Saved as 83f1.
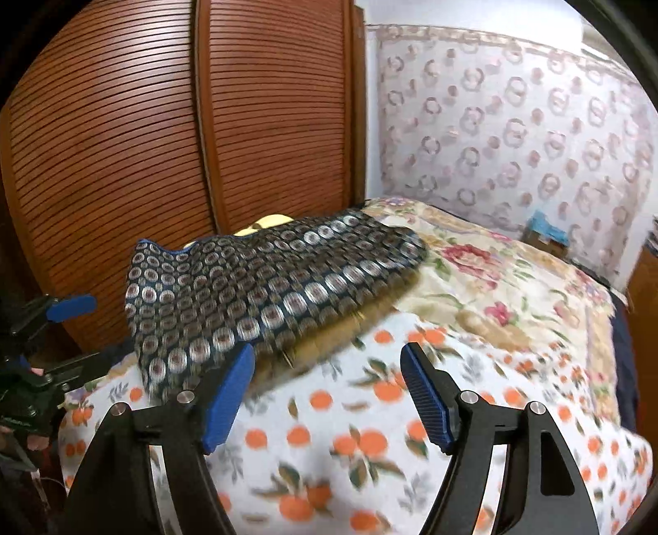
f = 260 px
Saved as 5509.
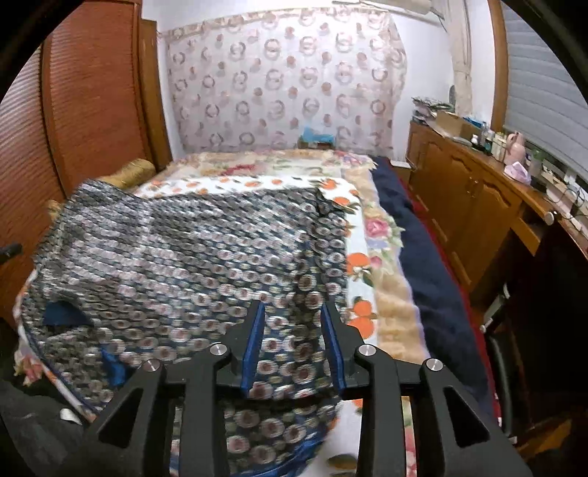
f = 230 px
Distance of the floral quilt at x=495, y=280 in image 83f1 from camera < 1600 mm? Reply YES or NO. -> YES
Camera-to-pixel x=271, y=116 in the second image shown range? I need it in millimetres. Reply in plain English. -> From the lens, pixel x=271, y=116 in the second image shown is about 1794 mm away.
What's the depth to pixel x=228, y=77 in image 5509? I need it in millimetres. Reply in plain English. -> From where the picture was taken, pixel x=228, y=77 in image 5509 is about 1555 mm away.
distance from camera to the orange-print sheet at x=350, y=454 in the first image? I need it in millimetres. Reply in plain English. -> Relative to the camera, the orange-print sheet at x=350, y=454 in the first image sits at a depth of 163 mm.
